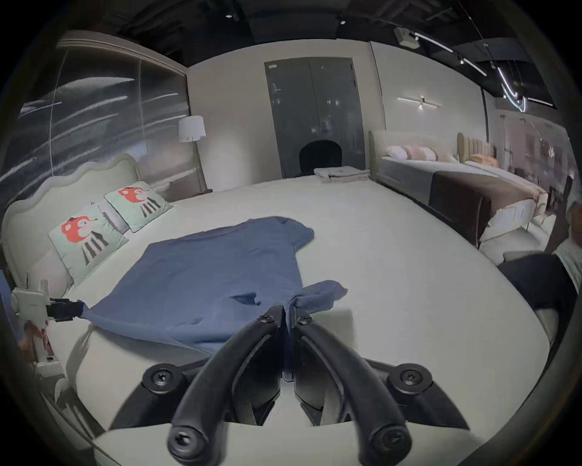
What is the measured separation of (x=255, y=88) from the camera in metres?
2.05

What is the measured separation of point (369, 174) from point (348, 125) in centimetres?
203.7

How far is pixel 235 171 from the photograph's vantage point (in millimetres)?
2682

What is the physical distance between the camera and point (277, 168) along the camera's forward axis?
269.8 cm

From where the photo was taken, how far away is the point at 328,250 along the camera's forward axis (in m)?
0.38

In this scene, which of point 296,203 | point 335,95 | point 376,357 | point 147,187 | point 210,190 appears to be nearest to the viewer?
point 376,357

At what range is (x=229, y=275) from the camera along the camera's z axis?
0.32 m

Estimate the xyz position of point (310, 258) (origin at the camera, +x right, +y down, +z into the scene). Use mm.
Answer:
(43, 53, 367)

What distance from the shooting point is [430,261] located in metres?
0.28

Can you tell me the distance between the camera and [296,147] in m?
2.56

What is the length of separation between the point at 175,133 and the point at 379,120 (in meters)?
3.25

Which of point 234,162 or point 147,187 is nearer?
point 147,187

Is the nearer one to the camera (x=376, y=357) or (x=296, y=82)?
(x=376, y=357)

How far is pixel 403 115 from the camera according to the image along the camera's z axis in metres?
2.16

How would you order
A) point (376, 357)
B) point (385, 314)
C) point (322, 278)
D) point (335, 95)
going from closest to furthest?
point (376, 357) → point (385, 314) → point (322, 278) → point (335, 95)

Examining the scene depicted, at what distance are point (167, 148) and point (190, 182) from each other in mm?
657

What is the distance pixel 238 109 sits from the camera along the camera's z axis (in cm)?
220.9

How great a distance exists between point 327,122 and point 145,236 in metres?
2.79

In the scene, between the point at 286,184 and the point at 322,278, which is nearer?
the point at 322,278

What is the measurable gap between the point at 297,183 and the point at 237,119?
7.057 feet

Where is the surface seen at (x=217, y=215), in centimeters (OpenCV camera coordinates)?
(-33.4, -8.5, 73.6)

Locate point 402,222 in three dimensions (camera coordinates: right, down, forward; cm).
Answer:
(33.2, -3.5, 44.7)

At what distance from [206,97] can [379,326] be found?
3.41m
